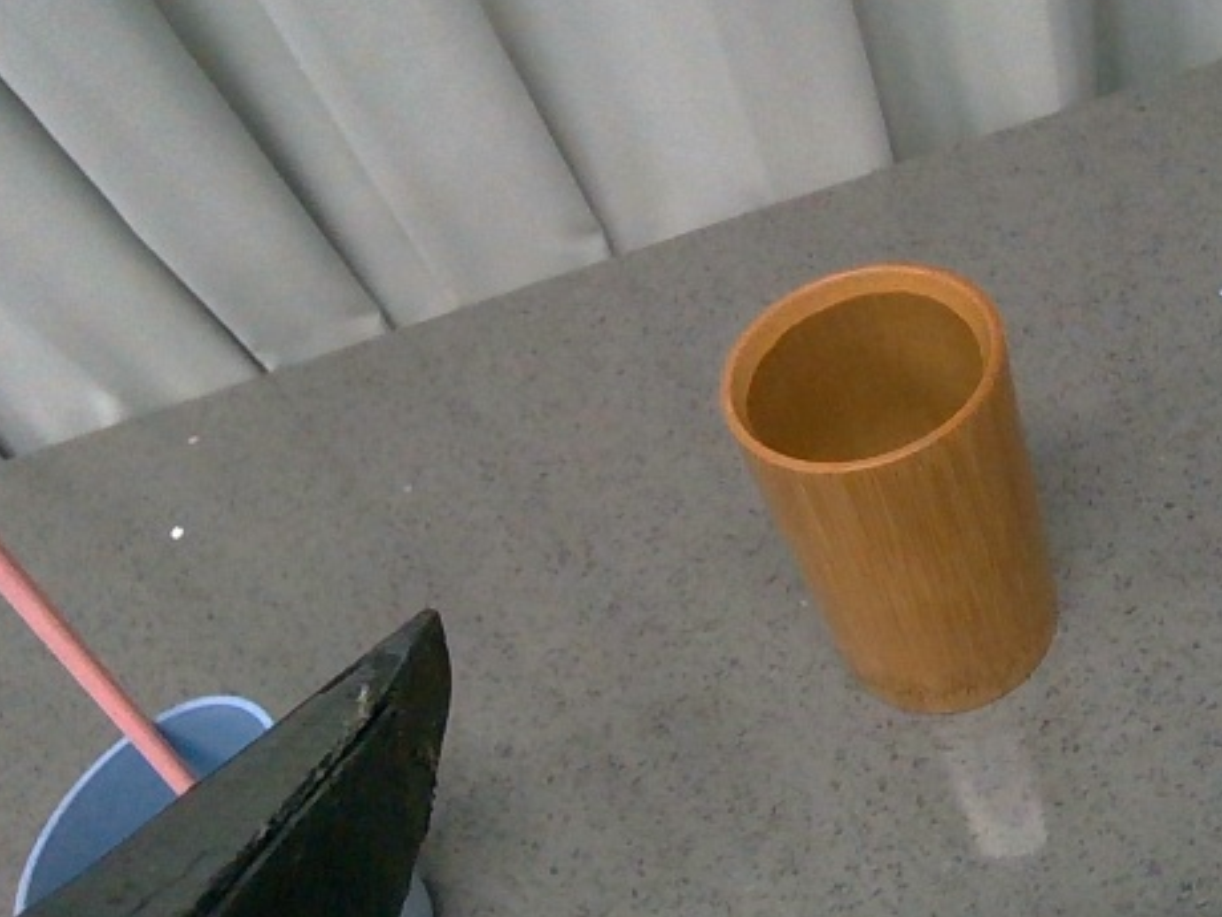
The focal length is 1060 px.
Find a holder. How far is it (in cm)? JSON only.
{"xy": [893, 495], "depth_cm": 28.3}
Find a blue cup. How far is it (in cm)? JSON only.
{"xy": [102, 819], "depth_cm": 30.2}
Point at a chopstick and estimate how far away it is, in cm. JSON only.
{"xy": [38, 612], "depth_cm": 29.2}
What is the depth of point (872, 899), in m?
0.323
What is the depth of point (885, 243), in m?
0.545
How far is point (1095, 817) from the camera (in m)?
0.320
